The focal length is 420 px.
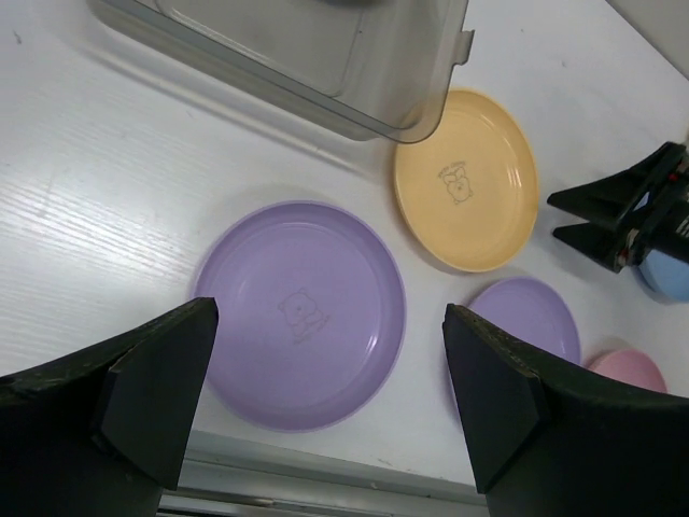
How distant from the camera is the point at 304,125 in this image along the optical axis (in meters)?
0.40

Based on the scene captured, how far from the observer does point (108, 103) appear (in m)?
0.33

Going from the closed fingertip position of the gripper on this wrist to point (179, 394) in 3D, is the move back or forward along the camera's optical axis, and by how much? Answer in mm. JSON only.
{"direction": "back", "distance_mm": 31}

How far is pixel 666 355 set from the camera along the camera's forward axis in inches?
24.88

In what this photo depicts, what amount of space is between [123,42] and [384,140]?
24.5 centimetres

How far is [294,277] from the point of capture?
1.262 feet

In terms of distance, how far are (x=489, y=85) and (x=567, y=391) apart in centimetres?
50.9

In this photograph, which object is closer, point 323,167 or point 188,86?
point 188,86

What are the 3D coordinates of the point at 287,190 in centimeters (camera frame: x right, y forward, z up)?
(-5.2, 38.7, 6.6)

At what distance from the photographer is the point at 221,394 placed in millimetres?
341

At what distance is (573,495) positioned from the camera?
68 millimetres

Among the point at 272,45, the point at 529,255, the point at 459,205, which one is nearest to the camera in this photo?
the point at 272,45

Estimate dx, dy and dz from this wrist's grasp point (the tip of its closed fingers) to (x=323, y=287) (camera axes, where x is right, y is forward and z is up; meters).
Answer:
(-0.014, 0.247, -0.006)

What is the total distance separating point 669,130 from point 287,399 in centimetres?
71.6

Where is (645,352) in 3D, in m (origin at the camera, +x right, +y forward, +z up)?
(0.438, 0.608, -0.131)

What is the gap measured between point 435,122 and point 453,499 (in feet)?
1.29

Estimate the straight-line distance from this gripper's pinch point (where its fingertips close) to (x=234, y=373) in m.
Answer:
0.24

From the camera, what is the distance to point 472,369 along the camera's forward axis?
0.12m

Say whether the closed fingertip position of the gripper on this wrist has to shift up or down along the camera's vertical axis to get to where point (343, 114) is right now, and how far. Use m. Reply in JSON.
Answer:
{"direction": "up", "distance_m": 0.128}

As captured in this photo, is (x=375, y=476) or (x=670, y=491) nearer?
(x=670, y=491)

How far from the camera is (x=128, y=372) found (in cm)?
9.0

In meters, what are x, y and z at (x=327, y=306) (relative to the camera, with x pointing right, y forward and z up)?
(-0.016, 0.398, -0.041)

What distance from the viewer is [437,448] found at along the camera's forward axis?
44.5 centimetres

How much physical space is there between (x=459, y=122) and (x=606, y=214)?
0.597ft

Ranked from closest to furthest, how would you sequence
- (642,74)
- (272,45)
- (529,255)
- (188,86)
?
(188,86) → (272,45) → (529,255) → (642,74)

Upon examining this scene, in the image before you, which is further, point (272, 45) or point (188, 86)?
point (272, 45)

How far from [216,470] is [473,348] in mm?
319
